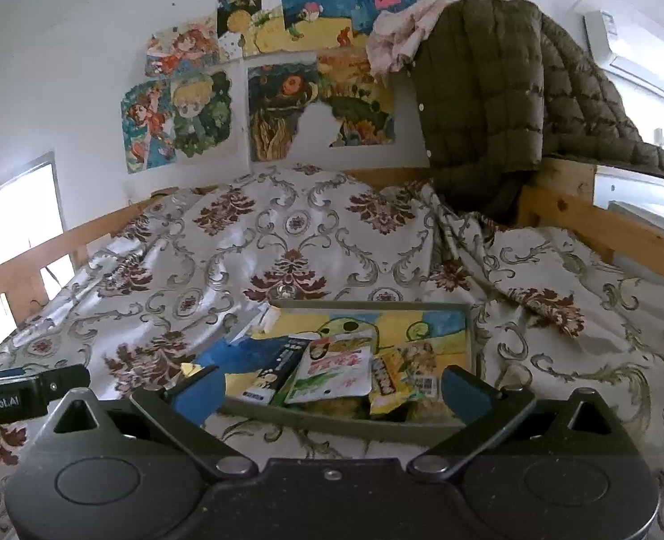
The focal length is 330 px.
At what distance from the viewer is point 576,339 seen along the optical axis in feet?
0.996

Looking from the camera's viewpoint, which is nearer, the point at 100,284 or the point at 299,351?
the point at 299,351

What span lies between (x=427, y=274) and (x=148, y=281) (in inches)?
23.10

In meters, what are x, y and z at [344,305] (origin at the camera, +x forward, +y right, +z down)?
(0.563, 0.021, 0.060)

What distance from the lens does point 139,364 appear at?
430 millimetres

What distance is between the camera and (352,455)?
302 millimetres

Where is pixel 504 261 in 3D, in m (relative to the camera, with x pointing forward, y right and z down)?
(0.538, 0.305, -0.018)

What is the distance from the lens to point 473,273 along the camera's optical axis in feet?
1.996

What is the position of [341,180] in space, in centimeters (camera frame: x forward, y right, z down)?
(89.2, 2.6, -24.5)

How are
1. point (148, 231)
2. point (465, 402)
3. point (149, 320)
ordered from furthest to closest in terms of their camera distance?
1. point (148, 231)
2. point (149, 320)
3. point (465, 402)

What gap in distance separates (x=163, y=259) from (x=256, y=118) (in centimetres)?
69.4

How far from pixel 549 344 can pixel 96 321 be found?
0.708 m

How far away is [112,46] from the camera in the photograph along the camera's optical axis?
3.239 ft

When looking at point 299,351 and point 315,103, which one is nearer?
point 299,351

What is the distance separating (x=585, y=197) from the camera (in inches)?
18.87

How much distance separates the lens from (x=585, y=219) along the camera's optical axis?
451 mm

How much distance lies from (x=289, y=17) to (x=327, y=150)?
1.841 ft

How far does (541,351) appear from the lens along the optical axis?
1.125 ft

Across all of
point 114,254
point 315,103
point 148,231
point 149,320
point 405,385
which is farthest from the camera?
point 315,103

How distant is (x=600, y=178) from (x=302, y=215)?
2.135 ft

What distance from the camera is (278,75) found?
1078 millimetres

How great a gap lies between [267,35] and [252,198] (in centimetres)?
71.9
